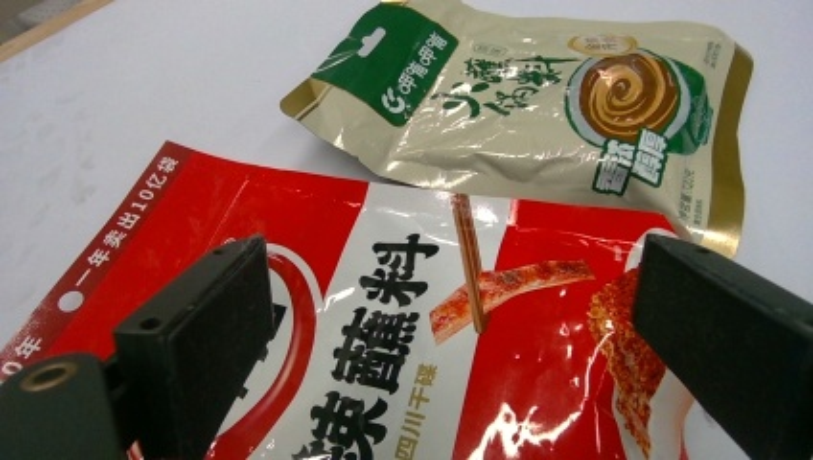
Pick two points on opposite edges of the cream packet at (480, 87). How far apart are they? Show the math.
Actual size ≈ 17.5 cm
Edges: (330, 54), (738, 145)
Size in pixels = sqrt((738 - 330)^2 + (145 - 54)^2) = 418 px
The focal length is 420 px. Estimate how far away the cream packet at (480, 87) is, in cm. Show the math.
Distance from the camera = focal length * actual size / size in pixels = 420 * 17.5 / 418 = 17.6 cm
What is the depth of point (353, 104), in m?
0.182
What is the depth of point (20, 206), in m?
0.211
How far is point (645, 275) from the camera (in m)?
0.090
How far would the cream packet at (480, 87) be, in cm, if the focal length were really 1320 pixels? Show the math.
Distance from the camera = focal length * actual size / size in pixels = 1320 * 17.5 / 418 = 55.3 cm
